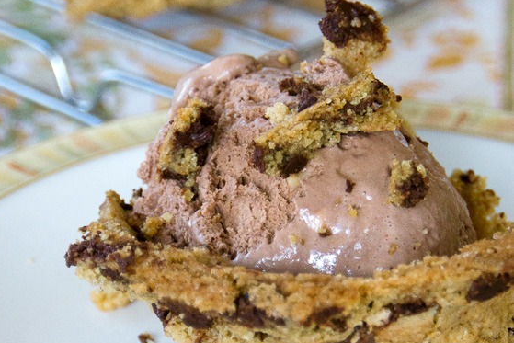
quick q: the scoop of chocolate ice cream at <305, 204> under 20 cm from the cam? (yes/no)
No
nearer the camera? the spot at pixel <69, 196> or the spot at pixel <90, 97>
The spot at pixel <69, 196>
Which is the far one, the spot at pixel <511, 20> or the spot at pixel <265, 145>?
The spot at pixel <511, 20>
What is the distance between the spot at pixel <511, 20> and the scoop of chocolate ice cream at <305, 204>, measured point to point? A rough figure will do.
Approximately 17 cm
